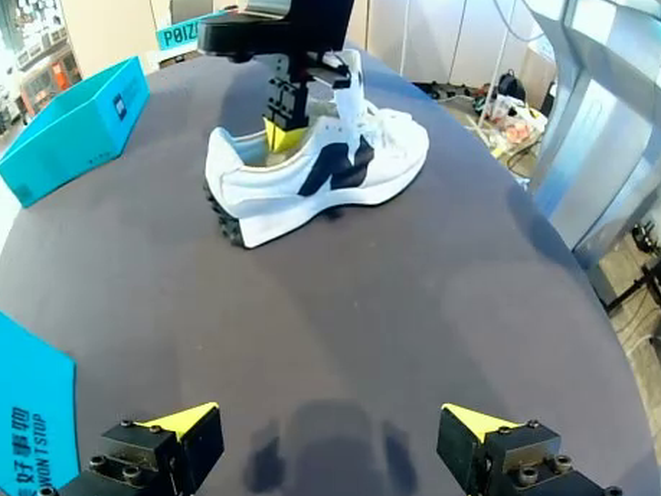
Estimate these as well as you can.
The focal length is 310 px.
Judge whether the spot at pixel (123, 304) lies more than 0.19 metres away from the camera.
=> Yes.
